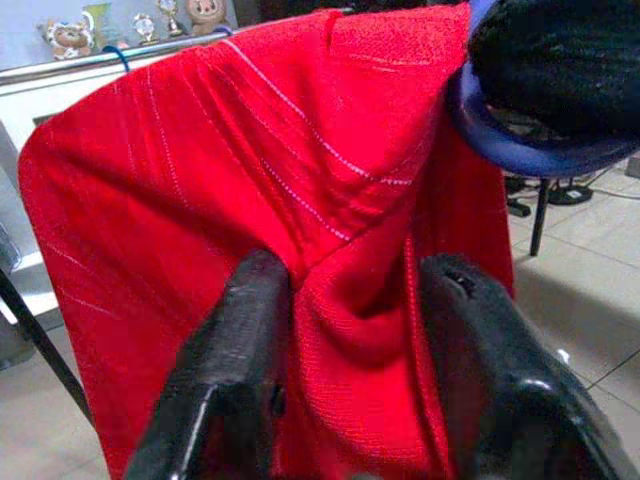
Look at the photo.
- Report the depth value at the surface at (x=91, y=393). Tell me briefly.
- I'd say 7.0in.
- How much extra distance from the camera does the surface at (x=55, y=253) have compared with the surface at (x=257, y=106)? Tell me briefly.
- Around 2.2in, I think.
- Depth reading at the surface at (x=302, y=79)? Tell me briefly.
- That's 3.6in.
- Is the surface at (x=327, y=450) more remote from the camera than the surface at (x=225, y=296)? (Y/N)
- Y
- Compute the depth of the surface at (x=332, y=118) in camera coordinates. Tell me briefly.
- Estimated at 3.5in.
